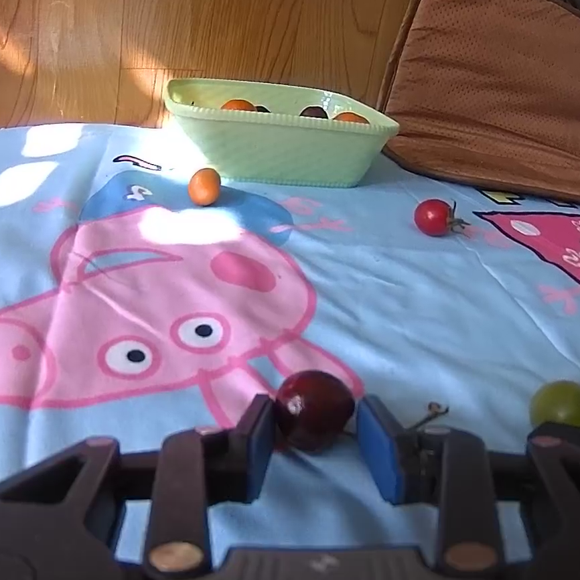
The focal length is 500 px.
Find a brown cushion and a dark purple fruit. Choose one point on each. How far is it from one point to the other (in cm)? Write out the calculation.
Brown cushion: pixel (503, 87), depth ≈ 54.5 cm
Dark purple fruit: pixel (313, 404), depth ≈ 15.1 cm
Offset in the image plane ≈ 36.1 cm
Depth offset = 54.5 - 15.1 = 39.4 cm
Total distance = sqrt(offset in the image plane^2 + depth offset^2) = sqrt(36.1^2 + 39.4^2) = 53.4 cm
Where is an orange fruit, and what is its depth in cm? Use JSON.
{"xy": [205, 187], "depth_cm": 29.3}
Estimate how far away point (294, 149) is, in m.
0.337
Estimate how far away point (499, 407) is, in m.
0.195
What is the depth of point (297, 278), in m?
0.249
